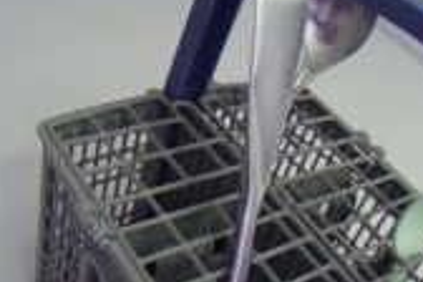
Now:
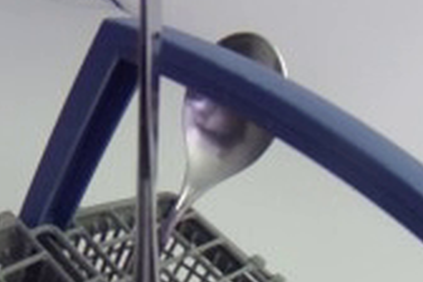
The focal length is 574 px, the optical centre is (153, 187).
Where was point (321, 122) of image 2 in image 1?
out of view
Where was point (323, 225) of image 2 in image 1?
out of view
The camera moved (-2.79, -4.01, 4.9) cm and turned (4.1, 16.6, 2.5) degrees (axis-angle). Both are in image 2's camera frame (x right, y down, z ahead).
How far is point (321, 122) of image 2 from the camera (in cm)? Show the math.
In image 1: out of view, so can't triangulate
Estimated depth ≈ 12.3 cm
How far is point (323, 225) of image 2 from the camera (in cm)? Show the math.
In image 1: out of view, so can't triangulate
Estimated depth ≈ 53.4 cm
